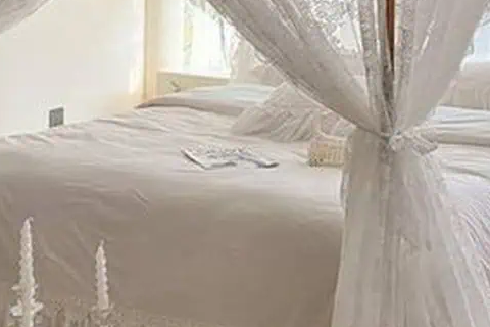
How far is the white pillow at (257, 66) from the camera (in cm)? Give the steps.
Opposite edges: (236, 43), (279, 85)
Actual size ≈ 24.8 cm
Apparent size = √((279 - 236)² + (85 - 43)²) = 60 px
Focal length ≈ 1100 px
Depth = focal length × actual size / apparent size = 1100 × 24.8 / 60 = 454.7 cm
